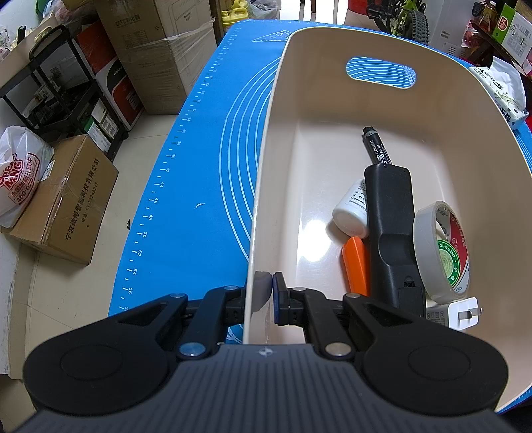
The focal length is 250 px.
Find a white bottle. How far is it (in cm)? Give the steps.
Pixel: (351, 213)
Opposite edges: (332, 210), (366, 207)
Apparent size = √((366 − 332)² + (210 − 207)²) = 34 px
Physical size ≈ 2.8 cm
Distance = focal length × physical size / apparent size = 250 × 2.8 / 34 = 20.6 cm
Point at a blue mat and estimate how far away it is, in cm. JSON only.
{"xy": [199, 173], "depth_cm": 25.6}
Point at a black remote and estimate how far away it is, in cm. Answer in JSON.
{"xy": [392, 233], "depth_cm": 17.1}
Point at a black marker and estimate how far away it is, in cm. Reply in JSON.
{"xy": [377, 147], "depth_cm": 24.5}
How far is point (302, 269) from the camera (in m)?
0.207
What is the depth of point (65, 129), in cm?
63.4
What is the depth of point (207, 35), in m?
0.840
